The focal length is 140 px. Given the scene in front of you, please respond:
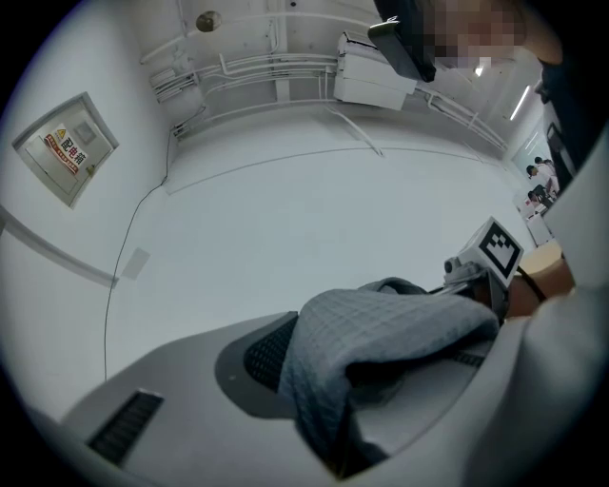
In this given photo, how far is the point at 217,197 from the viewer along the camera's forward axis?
0.762 metres

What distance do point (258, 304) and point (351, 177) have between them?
2.792 ft

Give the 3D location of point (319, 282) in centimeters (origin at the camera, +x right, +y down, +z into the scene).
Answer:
(5.9, 15.4, 54.1)

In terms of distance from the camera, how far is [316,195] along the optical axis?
747 mm

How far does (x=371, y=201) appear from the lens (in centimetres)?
72.5

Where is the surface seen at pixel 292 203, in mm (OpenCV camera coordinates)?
(-59, -209, 724)

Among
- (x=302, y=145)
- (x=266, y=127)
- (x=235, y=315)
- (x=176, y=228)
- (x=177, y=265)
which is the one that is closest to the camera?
(x=235, y=315)

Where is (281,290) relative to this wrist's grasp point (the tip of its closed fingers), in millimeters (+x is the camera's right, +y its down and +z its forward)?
(-95, 128, 420)

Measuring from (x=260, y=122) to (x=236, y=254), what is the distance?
147.3 centimetres

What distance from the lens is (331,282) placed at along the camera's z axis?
0.538 metres

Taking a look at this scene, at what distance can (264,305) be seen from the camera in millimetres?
503

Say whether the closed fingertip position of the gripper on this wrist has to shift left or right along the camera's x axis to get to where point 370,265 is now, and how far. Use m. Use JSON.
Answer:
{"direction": "right", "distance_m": 0.270}

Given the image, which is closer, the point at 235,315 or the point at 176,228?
the point at 235,315

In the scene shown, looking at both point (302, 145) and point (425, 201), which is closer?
point (425, 201)

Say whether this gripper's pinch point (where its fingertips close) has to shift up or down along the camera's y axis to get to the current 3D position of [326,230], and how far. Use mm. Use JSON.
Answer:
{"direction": "up", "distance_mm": 112}

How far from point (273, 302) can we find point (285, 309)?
0.054 m

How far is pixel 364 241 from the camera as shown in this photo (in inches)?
24.26

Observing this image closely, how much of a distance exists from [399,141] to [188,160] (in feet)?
6.580

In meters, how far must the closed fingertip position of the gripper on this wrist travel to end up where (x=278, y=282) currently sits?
0.459

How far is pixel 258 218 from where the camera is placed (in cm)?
68.5

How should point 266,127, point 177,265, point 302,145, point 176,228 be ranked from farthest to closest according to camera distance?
point 266,127 > point 302,145 > point 176,228 > point 177,265

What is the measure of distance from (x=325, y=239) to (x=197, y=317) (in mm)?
638

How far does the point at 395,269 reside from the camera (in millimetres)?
549

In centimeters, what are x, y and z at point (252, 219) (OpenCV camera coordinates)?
(-25.5, -12.0, 68.4)

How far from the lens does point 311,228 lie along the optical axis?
0.653 meters

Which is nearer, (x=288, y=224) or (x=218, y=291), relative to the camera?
(x=218, y=291)

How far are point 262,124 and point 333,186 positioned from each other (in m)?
1.158
